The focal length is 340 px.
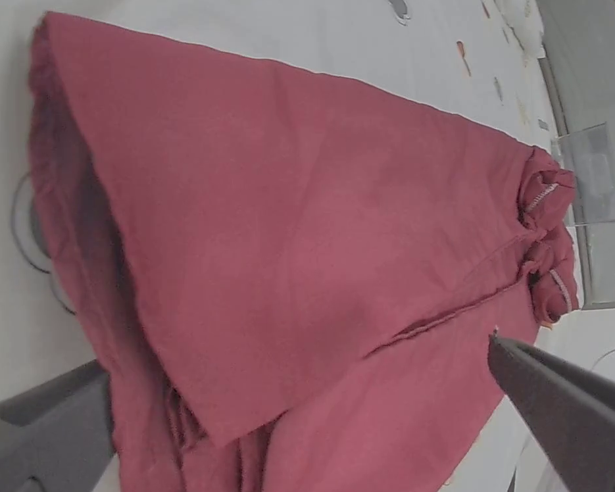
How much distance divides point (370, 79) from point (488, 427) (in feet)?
1.037

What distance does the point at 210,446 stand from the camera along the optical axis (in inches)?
3.90

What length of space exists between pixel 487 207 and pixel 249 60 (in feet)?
0.705

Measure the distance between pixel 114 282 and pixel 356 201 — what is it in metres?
0.098

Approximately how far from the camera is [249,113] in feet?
0.326

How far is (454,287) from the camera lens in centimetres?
19.9

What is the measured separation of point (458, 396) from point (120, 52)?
0.811ft

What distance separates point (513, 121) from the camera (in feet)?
1.466

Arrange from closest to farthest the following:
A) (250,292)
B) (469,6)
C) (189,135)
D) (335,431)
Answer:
(189,135), (250,292), (335,431), (469,6)

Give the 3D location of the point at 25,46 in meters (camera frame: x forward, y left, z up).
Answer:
(0.068, 0.080, 0.051)

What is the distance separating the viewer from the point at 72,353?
0.263 ft

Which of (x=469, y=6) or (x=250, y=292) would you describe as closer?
(x=250, y=292)

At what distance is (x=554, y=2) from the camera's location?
0.824 meters

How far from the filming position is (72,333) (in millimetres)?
81

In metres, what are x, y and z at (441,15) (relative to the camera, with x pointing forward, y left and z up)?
(0.289, -0.142, 0.238)

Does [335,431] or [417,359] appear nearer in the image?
[335,431]

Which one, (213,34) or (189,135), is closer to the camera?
(189,135)

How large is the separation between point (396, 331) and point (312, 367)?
52mm

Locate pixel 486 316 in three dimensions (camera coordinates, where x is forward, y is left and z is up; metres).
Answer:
(0.251, -0.138, -0.060)

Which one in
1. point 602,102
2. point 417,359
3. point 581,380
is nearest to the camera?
point 581,380

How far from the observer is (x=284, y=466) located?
0.376 ft

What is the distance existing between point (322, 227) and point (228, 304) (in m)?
0.050

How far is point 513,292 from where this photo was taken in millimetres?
298
